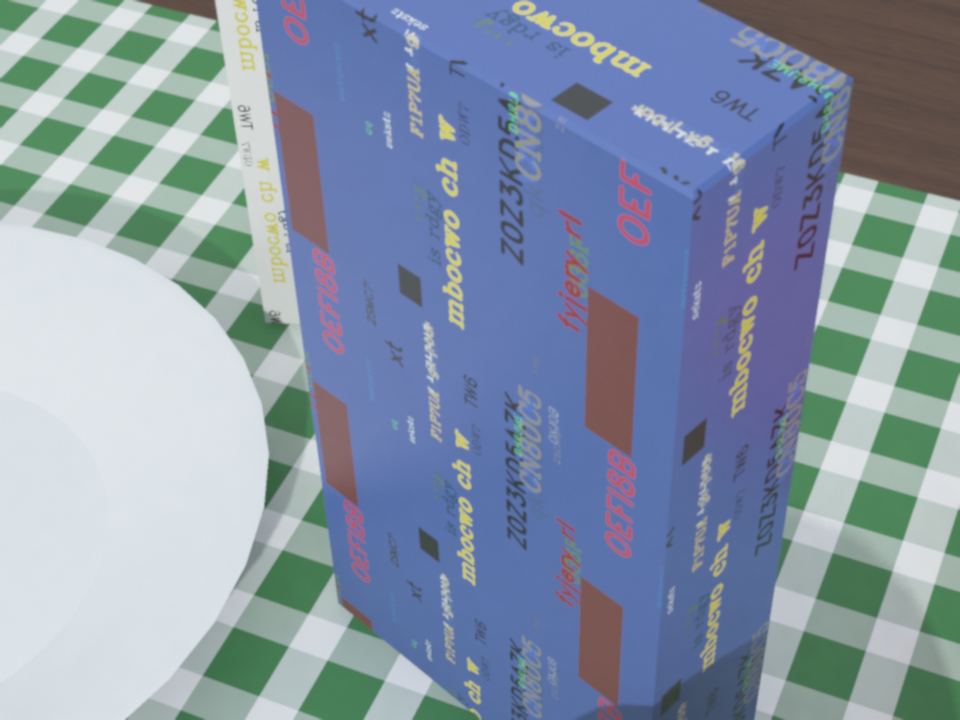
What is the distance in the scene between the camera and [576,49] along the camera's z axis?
0.867 feet

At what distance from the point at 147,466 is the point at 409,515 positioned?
99 mm

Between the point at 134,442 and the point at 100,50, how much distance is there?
7.02 inches

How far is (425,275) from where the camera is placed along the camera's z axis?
303 mm

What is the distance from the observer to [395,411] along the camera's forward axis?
0.339 m

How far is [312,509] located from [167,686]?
58 millimetres

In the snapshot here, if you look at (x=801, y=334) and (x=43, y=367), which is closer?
(x=801, y=334)

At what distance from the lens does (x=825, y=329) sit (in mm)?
472

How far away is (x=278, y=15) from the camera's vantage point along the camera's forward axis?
292 millimetres

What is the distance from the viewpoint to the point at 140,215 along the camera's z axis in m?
0.511

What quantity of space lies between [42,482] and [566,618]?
16.1 centimetres

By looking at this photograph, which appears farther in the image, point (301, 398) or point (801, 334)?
point (301, 398)

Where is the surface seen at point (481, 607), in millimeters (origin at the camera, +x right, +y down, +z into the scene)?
(0, 50, 359)

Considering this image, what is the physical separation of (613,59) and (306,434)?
20.9 cm

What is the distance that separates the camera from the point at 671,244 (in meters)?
0.250

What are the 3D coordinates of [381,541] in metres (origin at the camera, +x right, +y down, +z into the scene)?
(-0.021, 0.038, 0.377)

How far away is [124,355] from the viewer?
0.453m

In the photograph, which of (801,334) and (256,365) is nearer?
(801,334)

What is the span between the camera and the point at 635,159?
247mm

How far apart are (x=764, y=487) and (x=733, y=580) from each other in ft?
0.072

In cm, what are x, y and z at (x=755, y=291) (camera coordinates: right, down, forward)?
(4.2, -1.0, 27.1)
